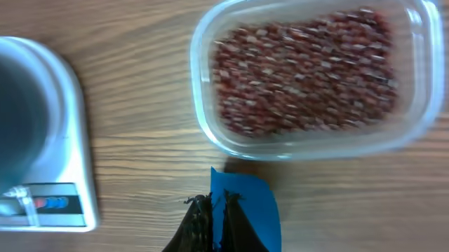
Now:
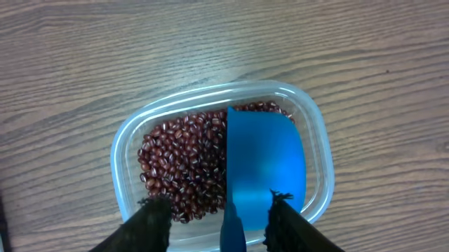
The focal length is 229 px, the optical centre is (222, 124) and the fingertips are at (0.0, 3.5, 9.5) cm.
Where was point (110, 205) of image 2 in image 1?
[176, 121]
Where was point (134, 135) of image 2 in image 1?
[215, 32]
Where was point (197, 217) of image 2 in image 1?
[266, 132]
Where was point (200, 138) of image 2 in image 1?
[280, 50]
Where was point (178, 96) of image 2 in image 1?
out of view
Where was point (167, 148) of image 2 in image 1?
[242, 56]
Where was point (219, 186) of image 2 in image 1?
[292, 106]
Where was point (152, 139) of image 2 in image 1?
[230, 44]
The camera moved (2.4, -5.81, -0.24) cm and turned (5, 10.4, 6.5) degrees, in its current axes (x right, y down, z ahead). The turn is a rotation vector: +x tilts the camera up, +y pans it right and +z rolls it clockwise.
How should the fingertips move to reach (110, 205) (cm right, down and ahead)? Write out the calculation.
In image 1: (176, 121)
Lens distortion: small
Without the rotation = (176, 121) rotated by (-5, -10.4, -6.5) degrees = (132, 149)
Shift in y = 149 - 205 = -56 px
Pixels from centre = 149 - 124 = 25 px
Depth = (focal length * move down - pixels from centre * move ahead) / shift = (229 * (-5.81) - 25 * (-0.24)) / (-56) = (-1330.49 - (-6)) / (-56) = -1324.49 / (-56) = 23.7 cm
Right of the camera: about -11.7 cm
Down from the camera: about 8.4 cm
From the fingertips = (right, down, depth) - fingertips = (-11.7, 8.4, 23.7) - (0.0, 3.5, 9.5) = (-11.7, 4.9, 14.2) cm
Is that point where the fingertips would close? no
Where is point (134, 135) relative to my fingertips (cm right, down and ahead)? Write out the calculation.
In image 1: (215, 32)
Lens distortion: small
Without the rotation = (215, 32) rotated by (-5, -10.4, -6.5) degrees = (164, 56)
Shift in y = 56 - 135 = -79 px
Pixels from centre = 56 - 124 = -68 px
Depth = (focal length * move down - pixels from centre * move ahead) / shift = (229 * (-5.81) - (-68) * (-0.24)) / (-79) = (-1330.49 - 16.32) / (-79) = -1346.81 / (-79) = 17.0 cm
Right of the camera = (x - centre x) * depth / focal length = (134 - 222) * 17.0 / 229 = -6.5 cm
Down from the camera = (y - centre y) * depth / focal length = (135 - 124) * 17.0 / 229 = 0.8 cm
From the fingertips = (right, down, depth) - fingertips = (-6.5, 0.8, 17.0) - (0.0, 3.5, 9.5) = (-6.5, -2.7, 7.5) cm
Is that point where the fingertips would close? no
